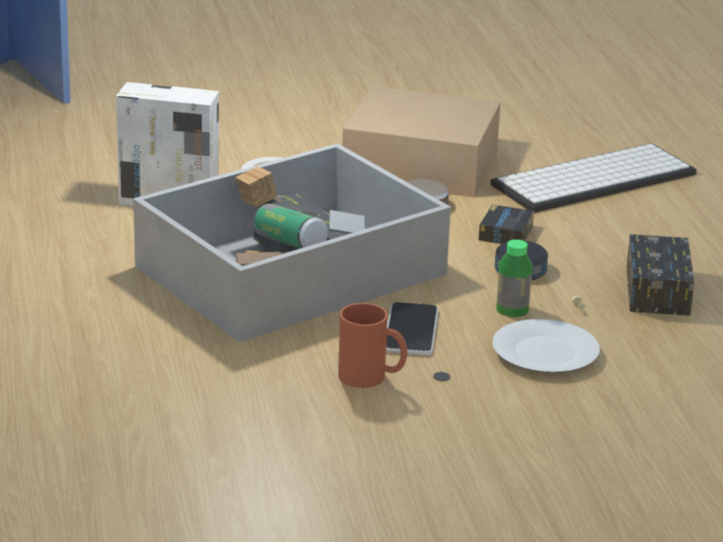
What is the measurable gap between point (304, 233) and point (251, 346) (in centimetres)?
20.7

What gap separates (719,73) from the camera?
4.030m

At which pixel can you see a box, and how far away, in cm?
(164, 138), 331.6 cm

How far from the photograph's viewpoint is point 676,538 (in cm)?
255.1

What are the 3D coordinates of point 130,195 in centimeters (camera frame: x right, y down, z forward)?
(-39.1, -12.7, 337.5)

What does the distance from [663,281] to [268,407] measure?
675mm

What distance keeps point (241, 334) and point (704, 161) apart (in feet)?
3.556

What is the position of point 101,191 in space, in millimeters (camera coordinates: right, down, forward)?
(-449, -137, 3434)

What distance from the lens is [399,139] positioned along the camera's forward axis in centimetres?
344.6

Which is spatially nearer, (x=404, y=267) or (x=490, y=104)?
(x=404, y=267)

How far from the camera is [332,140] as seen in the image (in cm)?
366.6

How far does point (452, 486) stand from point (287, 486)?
0.219m

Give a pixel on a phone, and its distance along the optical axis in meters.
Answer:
(412, 327), 3.015 meters

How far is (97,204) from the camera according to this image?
3388mm

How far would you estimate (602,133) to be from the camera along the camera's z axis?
3.736 meters

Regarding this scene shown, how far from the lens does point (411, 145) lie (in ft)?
11.305

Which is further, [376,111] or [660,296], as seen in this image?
[376,111]

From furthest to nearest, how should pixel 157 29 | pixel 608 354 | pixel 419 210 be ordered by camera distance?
pixel 157 29, pixel 419 210, pixel 608 354

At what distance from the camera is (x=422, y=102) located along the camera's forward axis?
358.0 centimetres
